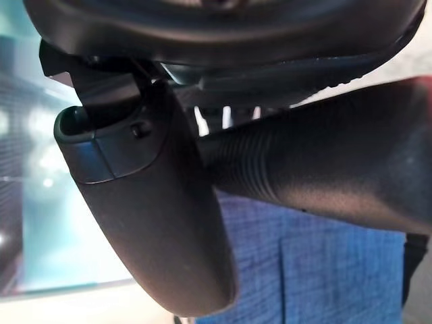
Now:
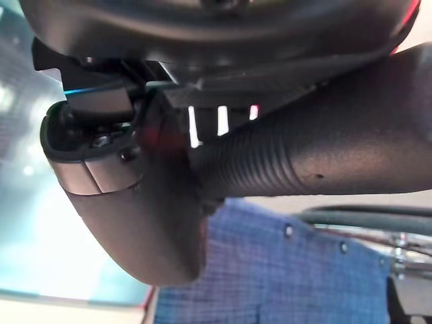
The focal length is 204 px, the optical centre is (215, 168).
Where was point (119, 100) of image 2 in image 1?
moved
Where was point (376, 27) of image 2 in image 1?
on the gripper
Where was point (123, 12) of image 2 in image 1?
on the gripper
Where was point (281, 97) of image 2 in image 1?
on the gripper
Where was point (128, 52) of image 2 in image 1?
on the gripper
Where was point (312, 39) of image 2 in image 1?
on the gripper
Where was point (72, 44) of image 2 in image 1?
on the gripper
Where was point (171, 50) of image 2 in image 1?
on the gripper
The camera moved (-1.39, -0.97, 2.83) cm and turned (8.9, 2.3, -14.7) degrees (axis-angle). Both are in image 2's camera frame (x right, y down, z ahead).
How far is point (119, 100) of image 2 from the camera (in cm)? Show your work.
Same point in image 1: it moved, so can't triangulate
Depth: about 5.4 cm
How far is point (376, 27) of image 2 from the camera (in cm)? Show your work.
Same point in image 1: it moves with the camera, so can't triangulate
Depth: about 4.4 cm
